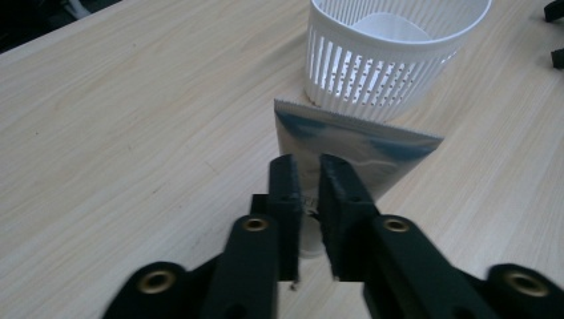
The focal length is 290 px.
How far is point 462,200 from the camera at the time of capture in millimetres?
247

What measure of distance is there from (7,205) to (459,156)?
15.38 inches

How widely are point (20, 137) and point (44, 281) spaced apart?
0.141m

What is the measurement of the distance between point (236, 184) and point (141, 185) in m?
0.079

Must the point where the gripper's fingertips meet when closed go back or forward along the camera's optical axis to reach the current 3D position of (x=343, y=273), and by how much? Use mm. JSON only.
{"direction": "back", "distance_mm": 33}

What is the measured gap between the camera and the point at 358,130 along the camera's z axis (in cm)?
8.8

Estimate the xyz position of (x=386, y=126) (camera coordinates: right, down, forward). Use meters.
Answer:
(0.031, -0.010, 0.084)

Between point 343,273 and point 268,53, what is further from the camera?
point 268,53

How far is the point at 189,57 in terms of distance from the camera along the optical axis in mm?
322

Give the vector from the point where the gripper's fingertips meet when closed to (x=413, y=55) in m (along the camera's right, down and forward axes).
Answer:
(0.081, -0.080, 0.086)

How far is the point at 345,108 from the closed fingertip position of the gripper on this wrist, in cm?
16.8

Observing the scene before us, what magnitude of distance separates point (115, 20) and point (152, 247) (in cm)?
29.2

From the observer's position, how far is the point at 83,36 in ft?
1.097

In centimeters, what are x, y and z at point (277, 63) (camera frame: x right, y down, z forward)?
(-0.5, -10.8, 32.2)

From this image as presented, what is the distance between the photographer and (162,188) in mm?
241

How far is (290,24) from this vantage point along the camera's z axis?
35.8 cm

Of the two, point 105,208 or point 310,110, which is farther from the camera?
point 105,208

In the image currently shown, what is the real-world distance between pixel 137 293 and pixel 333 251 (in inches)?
1.98

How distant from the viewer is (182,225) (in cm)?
22.7

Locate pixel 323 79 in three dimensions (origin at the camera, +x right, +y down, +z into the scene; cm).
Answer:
(3.7, -7.1, 25.4)

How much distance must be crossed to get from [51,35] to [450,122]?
17.87 inches

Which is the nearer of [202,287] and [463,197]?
[202,287]

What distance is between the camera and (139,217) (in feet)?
0.748

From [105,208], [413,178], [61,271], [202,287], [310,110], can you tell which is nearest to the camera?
[202,287]

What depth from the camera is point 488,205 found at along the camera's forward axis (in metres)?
0.246

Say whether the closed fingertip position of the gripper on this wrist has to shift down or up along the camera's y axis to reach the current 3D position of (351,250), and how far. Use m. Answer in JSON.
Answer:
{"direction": "down", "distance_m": 0.017}

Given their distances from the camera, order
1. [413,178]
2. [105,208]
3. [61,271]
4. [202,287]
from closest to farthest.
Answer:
[202,287] → [61,271] → [105,208] → [413,178]
